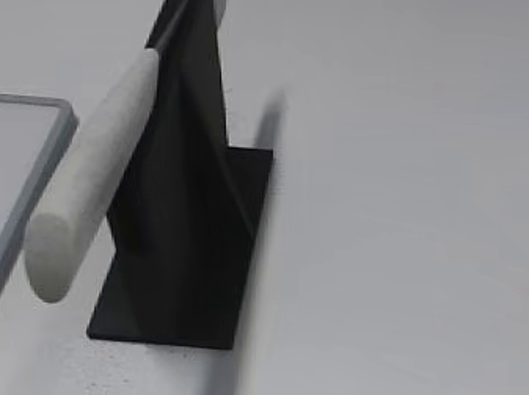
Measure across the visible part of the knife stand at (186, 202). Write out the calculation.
Physical span ≈ 17.6 cm
Edge pixels: (156, 344), (219, 50)
Span in pixels = sqrt((219 - 156)^2 + (344 - 50)^2) = 301 px
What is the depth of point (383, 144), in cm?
52.4
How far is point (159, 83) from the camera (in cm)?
35.7
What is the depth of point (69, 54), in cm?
56.5
